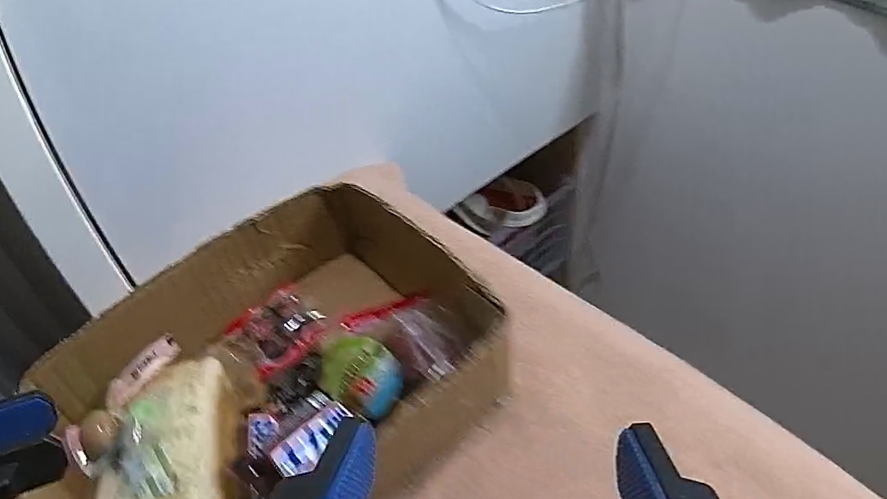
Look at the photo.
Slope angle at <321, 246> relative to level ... 79°
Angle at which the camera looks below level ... 43°
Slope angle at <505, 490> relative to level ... 0°
